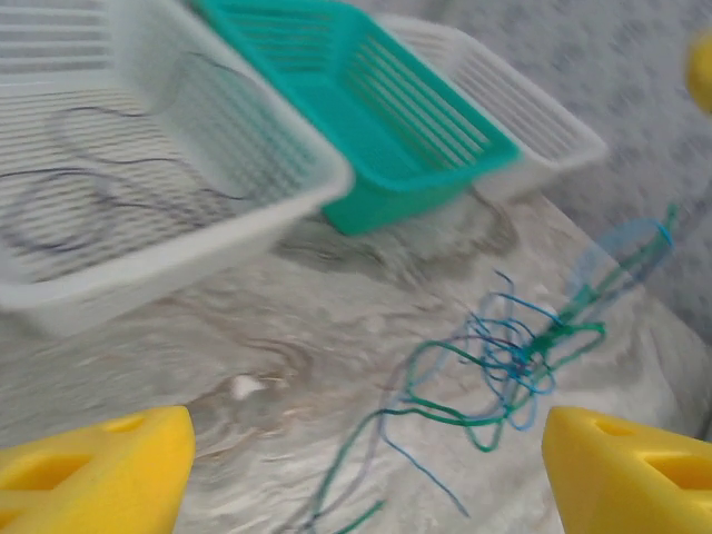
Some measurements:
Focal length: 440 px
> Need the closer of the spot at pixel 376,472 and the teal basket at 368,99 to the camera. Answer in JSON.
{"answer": "spot at pixel 376,472"}
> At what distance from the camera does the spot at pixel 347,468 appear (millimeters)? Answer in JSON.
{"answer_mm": 308}
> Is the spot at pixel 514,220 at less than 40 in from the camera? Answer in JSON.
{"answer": true}
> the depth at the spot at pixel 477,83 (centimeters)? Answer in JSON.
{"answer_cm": 78.3}
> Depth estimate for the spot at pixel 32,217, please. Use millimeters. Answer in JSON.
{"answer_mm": 332}
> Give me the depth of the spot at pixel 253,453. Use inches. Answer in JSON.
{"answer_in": 11.4}
